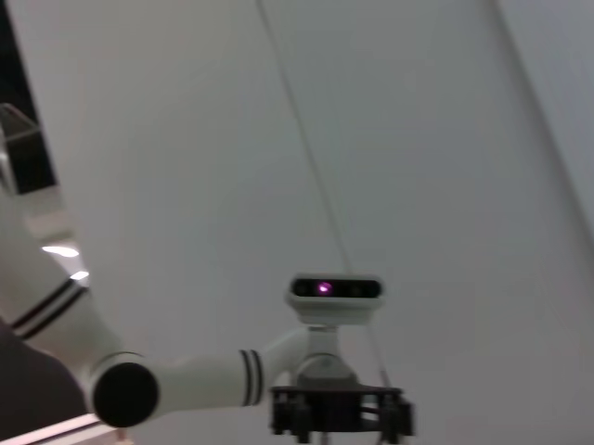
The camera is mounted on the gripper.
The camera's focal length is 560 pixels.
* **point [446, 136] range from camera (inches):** 34.8
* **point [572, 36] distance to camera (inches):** 30.1
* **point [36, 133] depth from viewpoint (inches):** 155.8
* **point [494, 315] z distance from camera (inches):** 33.9
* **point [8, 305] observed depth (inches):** 19.9
